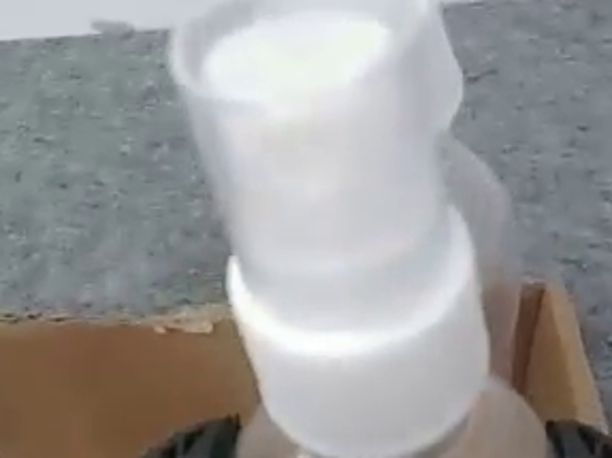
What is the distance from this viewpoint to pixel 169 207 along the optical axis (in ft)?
1.288

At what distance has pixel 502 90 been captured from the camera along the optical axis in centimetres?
40.2

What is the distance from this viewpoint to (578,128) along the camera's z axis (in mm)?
381

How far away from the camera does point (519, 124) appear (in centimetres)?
38.8

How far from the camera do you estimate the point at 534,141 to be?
38.1 centimetres

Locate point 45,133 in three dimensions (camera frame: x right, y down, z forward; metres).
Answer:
(-0.111, -0.041, 0.435)

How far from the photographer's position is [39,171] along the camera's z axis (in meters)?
0.418

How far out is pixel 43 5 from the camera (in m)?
0.480

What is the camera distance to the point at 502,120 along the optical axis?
0.391 metres

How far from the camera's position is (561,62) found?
0.407 m
